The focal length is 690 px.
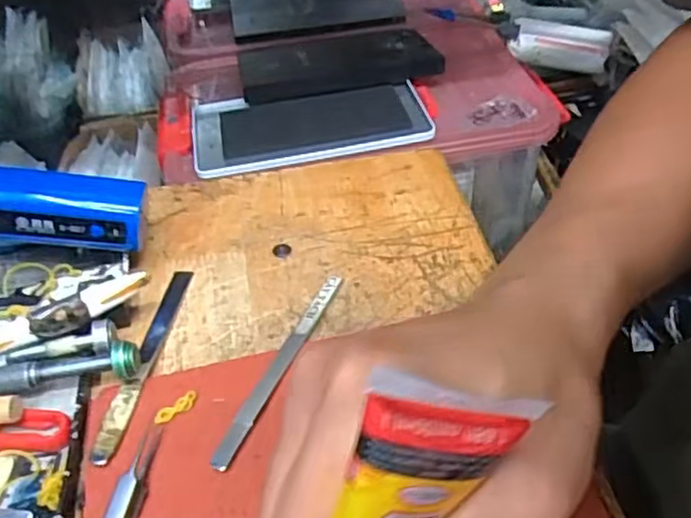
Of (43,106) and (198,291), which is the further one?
(43,106)

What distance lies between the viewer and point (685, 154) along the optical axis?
0.281 metres

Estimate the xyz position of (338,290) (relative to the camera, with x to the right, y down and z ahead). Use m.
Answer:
(-0.004, 0.017, 0.374)

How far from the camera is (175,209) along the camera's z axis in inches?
17.13

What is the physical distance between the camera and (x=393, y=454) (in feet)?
0.513

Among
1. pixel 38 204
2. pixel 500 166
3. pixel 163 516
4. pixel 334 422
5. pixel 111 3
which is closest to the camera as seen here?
pixel 334 422

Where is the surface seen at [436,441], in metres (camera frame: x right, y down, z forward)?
(0.021, 0.042, 0.159)

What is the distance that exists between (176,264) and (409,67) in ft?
0.941

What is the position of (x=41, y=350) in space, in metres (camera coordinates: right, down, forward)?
(-0.144, 0.043, 0.326)

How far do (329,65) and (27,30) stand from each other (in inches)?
14.93

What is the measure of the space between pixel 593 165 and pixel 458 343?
14.4cm

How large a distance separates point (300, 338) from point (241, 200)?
0.127 m

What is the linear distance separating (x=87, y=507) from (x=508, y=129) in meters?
0.390

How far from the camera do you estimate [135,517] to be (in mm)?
278

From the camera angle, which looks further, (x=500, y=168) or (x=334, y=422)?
(x=500, y=168)

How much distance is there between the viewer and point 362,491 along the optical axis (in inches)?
6.29

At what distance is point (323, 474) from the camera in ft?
0.572

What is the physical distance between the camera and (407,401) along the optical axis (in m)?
0.157

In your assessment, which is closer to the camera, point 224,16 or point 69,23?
point 224,16

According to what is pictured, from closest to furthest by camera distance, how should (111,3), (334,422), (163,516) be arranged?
(334,422) → (163,516) → (111,3)

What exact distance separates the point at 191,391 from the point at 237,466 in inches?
1.84

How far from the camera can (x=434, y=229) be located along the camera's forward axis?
410mm

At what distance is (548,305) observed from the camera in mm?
219
